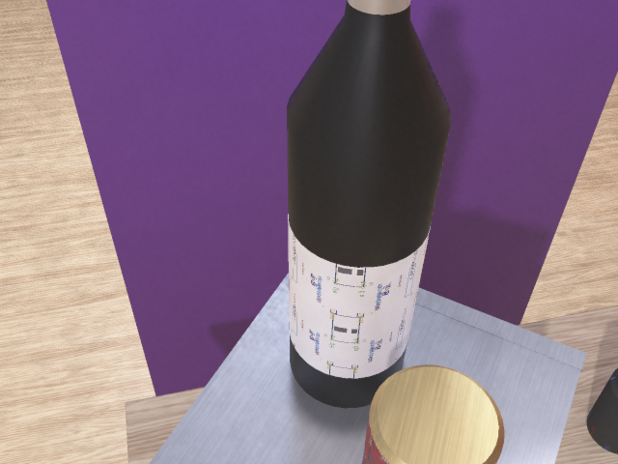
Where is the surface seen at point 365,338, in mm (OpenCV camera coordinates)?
(36, 69, 437)

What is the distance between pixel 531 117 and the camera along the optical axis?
1044 millimetres

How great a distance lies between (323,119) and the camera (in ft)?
1.098

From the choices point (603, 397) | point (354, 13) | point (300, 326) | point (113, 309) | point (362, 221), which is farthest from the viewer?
point (113, 309)

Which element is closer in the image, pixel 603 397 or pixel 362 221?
pixel 362 221

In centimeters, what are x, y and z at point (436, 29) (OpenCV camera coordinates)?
(16.9, -26.7, 89.3)

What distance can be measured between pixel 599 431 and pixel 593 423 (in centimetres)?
1.1

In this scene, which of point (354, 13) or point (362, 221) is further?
point (362, 221)

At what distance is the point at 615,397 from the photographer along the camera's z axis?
2.282 feet

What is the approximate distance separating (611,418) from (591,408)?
7.5 cm

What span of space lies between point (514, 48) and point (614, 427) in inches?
20.35

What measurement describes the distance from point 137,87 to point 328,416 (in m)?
0.527

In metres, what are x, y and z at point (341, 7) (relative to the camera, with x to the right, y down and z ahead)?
(0.040, -0.277, 0.837)

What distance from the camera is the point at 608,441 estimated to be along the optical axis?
731mm

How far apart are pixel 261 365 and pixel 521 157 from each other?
72.9 cm

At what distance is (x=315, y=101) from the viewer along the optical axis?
33.8 cm

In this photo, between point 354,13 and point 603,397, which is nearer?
point 354,13

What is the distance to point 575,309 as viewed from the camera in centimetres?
181.1

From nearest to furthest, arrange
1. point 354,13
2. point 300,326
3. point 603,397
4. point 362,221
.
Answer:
point 354,13
point 362,221
point 300,326
point 603,397

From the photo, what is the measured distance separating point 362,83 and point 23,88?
8.147 feet

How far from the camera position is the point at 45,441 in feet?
5.007

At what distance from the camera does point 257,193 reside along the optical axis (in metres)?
1.021

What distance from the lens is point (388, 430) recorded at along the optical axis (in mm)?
365
